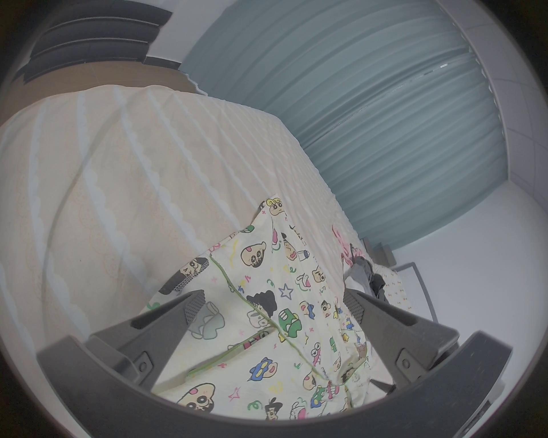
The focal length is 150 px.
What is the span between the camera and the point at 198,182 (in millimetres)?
211

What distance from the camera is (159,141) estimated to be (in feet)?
0.593

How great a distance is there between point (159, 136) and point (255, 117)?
1.718 feet

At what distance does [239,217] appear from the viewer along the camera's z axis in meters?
0.246

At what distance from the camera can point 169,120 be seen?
0.690ft

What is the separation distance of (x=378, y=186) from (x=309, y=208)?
46.50 inches

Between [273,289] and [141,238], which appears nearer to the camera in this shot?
[141,238]

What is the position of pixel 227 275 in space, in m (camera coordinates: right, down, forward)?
(-0.058, 0.073, 0.175)

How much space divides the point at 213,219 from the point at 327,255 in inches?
15.31

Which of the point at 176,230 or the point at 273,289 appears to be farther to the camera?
the point at 273,289

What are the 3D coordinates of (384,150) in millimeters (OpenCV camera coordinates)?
(994, -606, 1058)

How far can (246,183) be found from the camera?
0.306 m

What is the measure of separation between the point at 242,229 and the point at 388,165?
4.952ft

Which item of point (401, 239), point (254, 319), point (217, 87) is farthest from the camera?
point (401, 239)

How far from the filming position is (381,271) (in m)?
1.164

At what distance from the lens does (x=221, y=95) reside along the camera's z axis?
1.152m

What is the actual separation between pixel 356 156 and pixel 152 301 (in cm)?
151.1

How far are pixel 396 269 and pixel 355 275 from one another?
4.719ft

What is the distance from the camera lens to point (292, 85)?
3.226 ft

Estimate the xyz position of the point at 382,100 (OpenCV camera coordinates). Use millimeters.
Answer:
(902, -966, 834)

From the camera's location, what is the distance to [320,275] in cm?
34.1

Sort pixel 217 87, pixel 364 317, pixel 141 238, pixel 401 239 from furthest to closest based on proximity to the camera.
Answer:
pixel 401 239
pixel 217 87
pixel 141 238
pixel 364 317

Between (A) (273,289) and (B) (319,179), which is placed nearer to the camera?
(A) (273,289)
